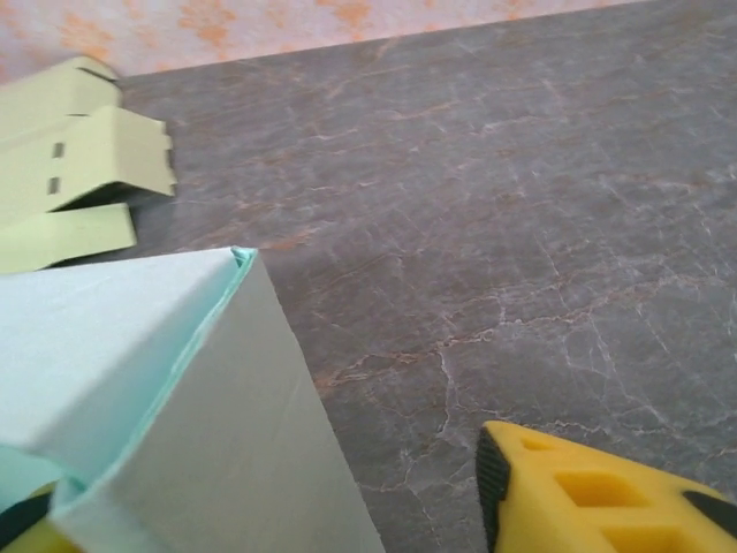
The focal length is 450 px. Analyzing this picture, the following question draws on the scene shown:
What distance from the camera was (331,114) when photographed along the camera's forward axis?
353 mm

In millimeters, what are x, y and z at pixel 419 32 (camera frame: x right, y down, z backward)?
(43, -220, -410)

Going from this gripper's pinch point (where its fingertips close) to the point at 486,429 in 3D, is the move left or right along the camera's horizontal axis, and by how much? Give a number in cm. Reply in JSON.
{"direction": "right", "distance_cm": 2.2}

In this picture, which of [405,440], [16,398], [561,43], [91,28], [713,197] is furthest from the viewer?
[91,28]

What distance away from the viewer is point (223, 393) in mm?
61

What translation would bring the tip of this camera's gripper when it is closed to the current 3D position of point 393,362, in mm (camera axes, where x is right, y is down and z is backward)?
(9, 7, -120)

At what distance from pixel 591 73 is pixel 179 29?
0.383 meters

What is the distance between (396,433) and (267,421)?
0.133m

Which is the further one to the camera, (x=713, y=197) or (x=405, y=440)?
(x=713, y=197)

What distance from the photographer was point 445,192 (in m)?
0.276

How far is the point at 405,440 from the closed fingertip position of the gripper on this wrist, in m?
0.104

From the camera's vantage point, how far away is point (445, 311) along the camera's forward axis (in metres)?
0.225

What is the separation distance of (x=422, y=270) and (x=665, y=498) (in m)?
0.185

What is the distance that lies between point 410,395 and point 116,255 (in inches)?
8.77

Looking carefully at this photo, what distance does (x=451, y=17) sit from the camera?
15.85 inches

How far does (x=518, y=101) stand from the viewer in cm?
31.8

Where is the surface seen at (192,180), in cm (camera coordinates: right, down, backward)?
(-13.5, -6.9, -33.6)

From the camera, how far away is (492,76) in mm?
343

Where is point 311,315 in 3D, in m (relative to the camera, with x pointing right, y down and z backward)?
(-0.033, 0.022, -0.239)

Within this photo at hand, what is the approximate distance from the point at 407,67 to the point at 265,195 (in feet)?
0.562

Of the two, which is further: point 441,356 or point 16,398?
point 441,356

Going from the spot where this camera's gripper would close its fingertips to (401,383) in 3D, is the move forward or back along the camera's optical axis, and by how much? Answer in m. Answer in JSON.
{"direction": "forward", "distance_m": 0.113}

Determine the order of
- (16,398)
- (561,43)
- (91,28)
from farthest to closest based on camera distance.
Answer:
1. (91,28)
2. (561,43)
3. (16,398)

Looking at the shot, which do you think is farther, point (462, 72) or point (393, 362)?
point (462, 72)

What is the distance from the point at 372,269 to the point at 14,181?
0.278 metres

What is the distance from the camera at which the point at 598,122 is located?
0.947 feet

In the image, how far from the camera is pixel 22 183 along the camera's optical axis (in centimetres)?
31.9
